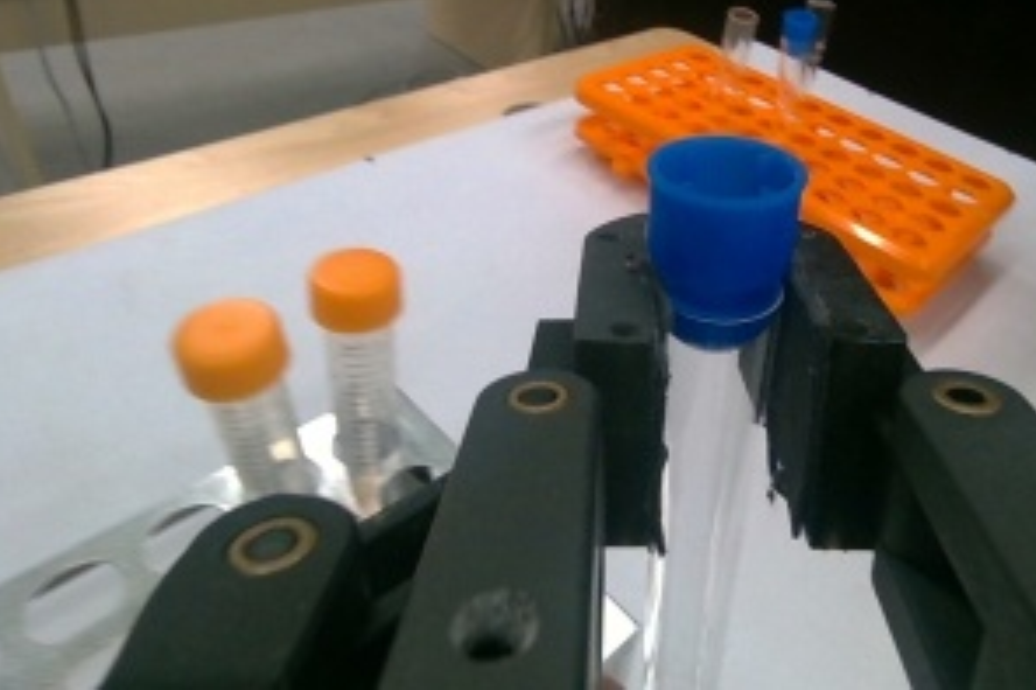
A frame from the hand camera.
The width of the blue cap near <715, 278> is 2 centimeters.
Between the blue cap near <715, 278> and the orange-capped tube near <232, 352>, the distance is 11 centimeters.
For the blue cap near <715, 278> versus the orange-capped tube near <232, 352>, the deeper object is the orange-capped tube.
The z-distance from the camera to the orange rack is 40 centimeters.
